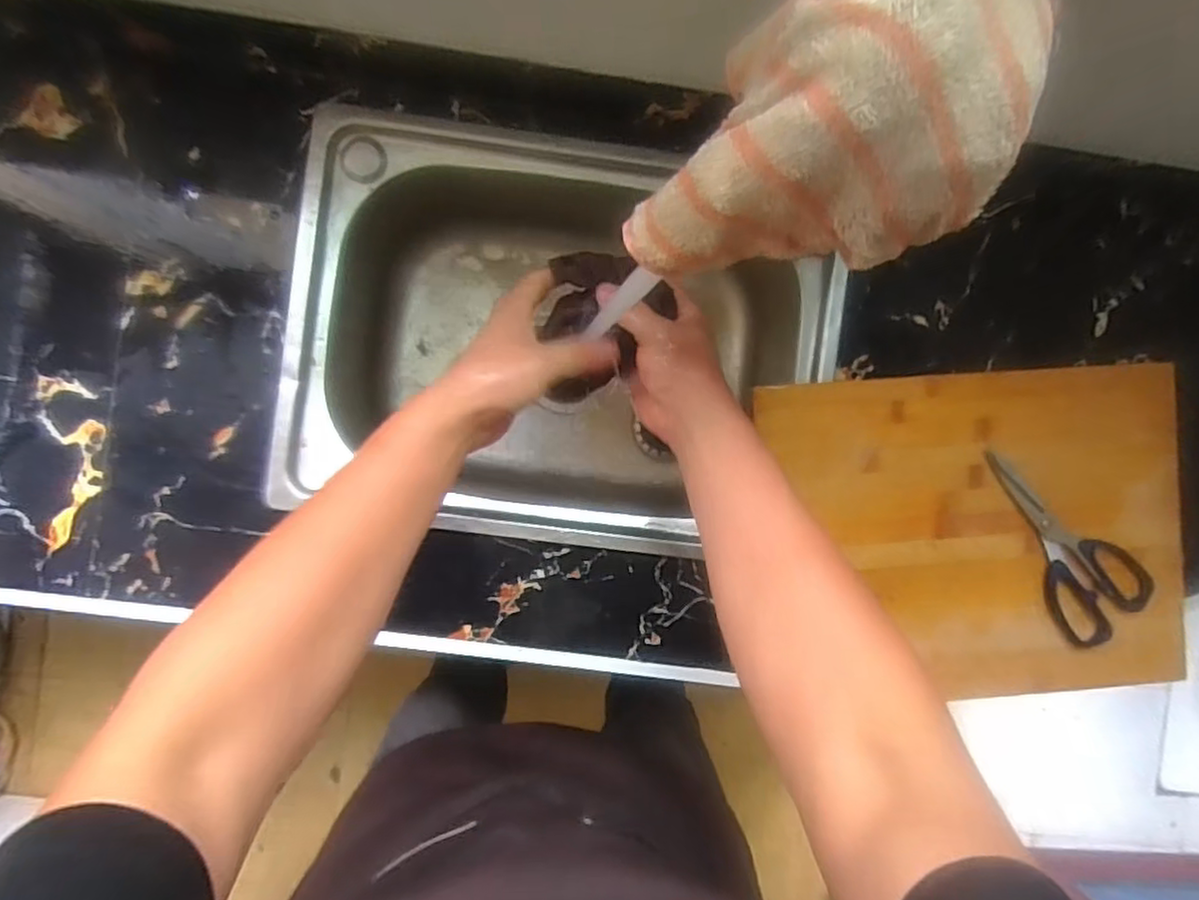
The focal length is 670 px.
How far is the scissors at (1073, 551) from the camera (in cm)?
56.5
